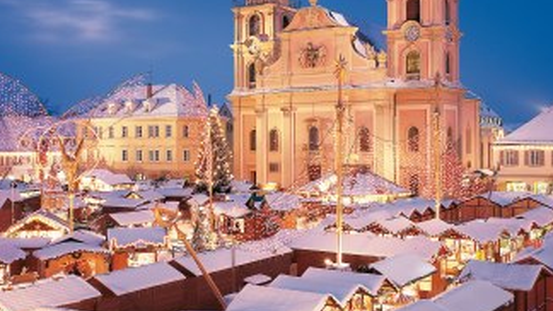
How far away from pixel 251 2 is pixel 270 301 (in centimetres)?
5942

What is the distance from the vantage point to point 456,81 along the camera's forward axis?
68.5m

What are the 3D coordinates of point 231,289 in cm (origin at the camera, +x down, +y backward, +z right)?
(447, -2614, -152)

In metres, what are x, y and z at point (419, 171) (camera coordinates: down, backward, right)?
(1.31, -63.69, 11.23)

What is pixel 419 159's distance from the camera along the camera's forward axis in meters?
64.7

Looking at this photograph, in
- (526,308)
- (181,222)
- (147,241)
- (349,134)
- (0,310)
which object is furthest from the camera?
(349,134)

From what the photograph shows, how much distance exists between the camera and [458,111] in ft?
227

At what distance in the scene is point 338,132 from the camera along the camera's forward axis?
26.5 metres

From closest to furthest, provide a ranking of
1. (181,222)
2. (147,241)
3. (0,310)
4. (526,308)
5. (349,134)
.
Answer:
(0,310), (526,308), (147,241), (181,222), (349,134)

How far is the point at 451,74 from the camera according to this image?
68193 mm

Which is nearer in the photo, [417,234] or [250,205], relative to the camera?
[417,234]

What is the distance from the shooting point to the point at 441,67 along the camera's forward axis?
6623cm

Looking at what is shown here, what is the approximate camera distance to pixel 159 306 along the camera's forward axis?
75.3 feet

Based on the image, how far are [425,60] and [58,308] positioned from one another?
5123 centimetres

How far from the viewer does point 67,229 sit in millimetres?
35384

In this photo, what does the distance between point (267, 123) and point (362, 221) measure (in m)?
33.3

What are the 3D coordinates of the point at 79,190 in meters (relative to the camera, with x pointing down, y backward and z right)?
(2.63, -58.63, -14.88)

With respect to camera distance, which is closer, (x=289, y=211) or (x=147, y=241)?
(x=147, y=241)

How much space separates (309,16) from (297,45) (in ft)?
9.02

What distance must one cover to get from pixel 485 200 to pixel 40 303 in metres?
32.3

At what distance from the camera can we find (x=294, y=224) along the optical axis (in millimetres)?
44362

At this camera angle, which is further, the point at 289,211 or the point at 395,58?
the point at 395,58

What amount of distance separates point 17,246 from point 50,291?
11.7m
